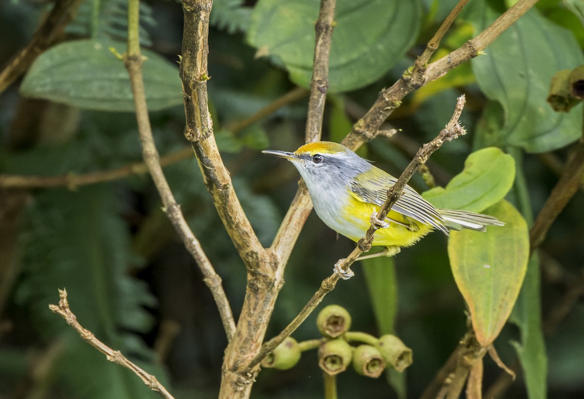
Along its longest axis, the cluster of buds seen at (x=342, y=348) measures 5 centimeters.
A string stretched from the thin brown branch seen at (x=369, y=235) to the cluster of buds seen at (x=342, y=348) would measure 6 centimeters.
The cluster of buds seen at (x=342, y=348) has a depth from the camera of 38 centimeters.
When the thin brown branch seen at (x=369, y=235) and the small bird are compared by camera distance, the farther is the small bird.
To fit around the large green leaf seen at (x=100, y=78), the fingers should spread 3 centimeters.
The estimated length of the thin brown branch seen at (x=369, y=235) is 12 centimeters.
